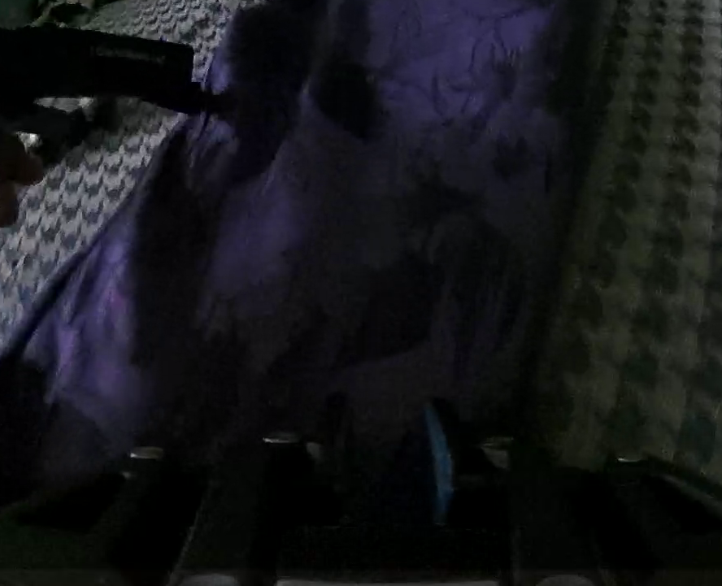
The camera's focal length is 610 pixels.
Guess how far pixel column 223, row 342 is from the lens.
242 millimeters

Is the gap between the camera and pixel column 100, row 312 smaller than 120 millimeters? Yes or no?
no

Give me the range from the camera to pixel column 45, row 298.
284 millimeters

